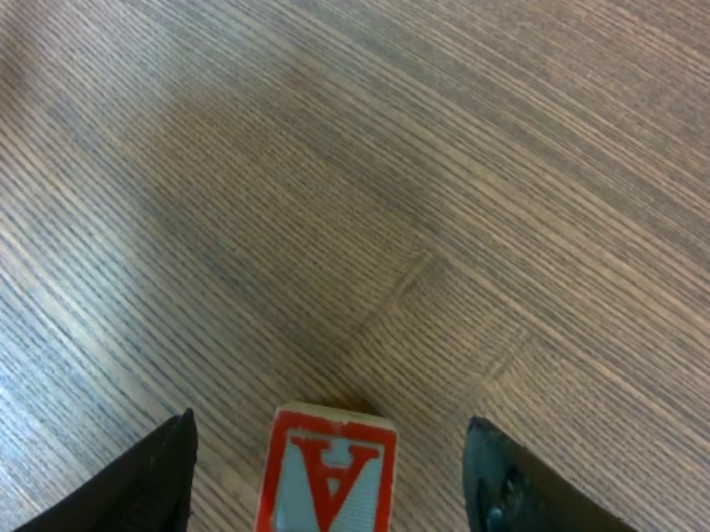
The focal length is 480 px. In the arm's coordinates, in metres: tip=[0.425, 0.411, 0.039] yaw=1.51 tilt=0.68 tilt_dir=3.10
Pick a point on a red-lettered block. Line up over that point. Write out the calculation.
Red-lettered block: at (332, 481)
Where the gripper would land: (330, 432)
Error right in the picture ~ 0.001 m
Error up in the picture ~ -0.011 m
Picture right, in the arm's axes = (cos(yaw), sin(yaw)) = (cos(1.51), sin(1.51)) = (0.061, 0.998)
Picture up, in the arm's axes = (-sin(yaw), cos(yaw)) = (-0.998, 0.061)
Move = error right * picture right + error up * picture up = 0.001 * (0.061, 0.998) + (-0.011) * (-0.998, 0.061) = (0.011, 0.000) m
Target = tip + move = (0.425, 0.411) + (0.011, 0.000) = (0.436, 0.411) m
Distance to move = sqrt(0.011**2 + 0.000**2) = 0.011 m
Lined up to begin with (within 0.02 m)? 0.011 < 0.02, so yes
